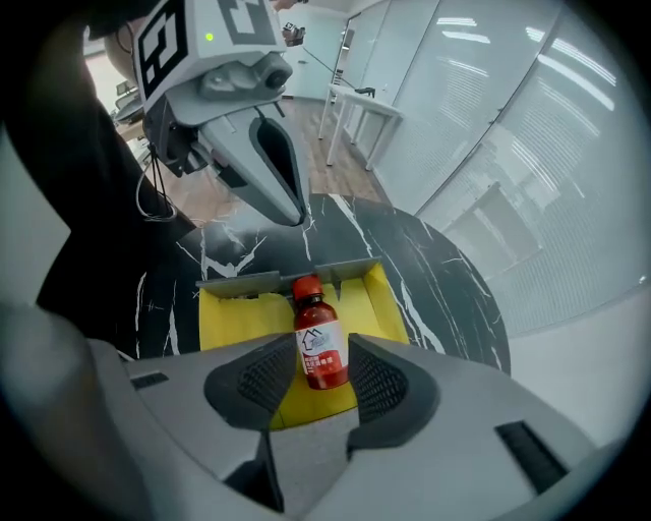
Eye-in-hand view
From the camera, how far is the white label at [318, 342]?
I'd say 11.9 centimeters.
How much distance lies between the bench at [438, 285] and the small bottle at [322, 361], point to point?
24.0 centimeters
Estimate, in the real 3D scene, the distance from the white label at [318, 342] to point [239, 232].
18.2 centimeters
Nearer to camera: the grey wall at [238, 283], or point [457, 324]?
The grey wall at [238, 283] is closest.
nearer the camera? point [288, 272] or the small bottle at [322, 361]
I'd say the small bottle at [322, 361].
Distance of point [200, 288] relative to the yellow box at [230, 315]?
Roughly 5.0 centimeters.
